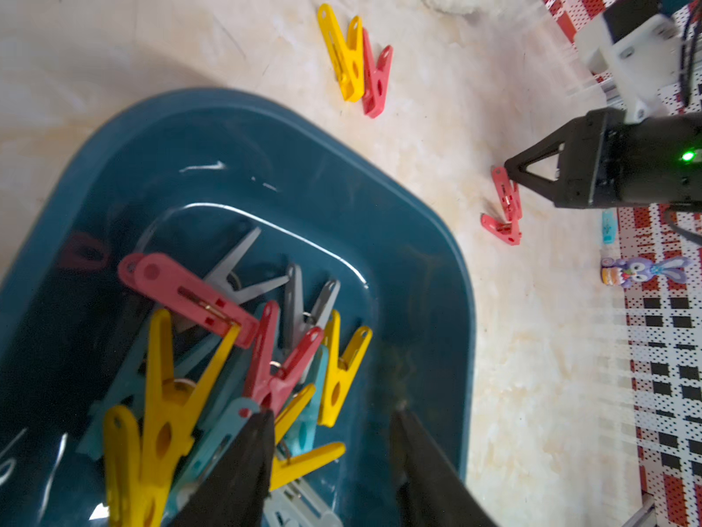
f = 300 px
Suppose a leash fixed at the camera lets a toy go as far as the red clothespin at x=154, y=275 at most. Could the toy get to the yellow clothespin at x=344, y=52? No
If the image were spun a whole turn in its own plane, would the yellow clothespin at x=344, y=52 lie to the left or right of the red clothespin at x=154, y=275? Right
If the arm picks up objects in order from the right of the image to the left, which does it grab first, the red clothespin at x=154, y=275 or the yellow clothespin at x=344, y=52? The yellow clothespin
If pixel size alone were used to judge real size, would that method underestimate or overestimate the red clothespin at x=154, y=275 relative to the yellow clothespin at x=344, y=52? Overestimate
If this photo were flipped upside down, would the pink-red clothespin at x=376, y=72 appear below the red clothespin at x=154, y=275? Yes
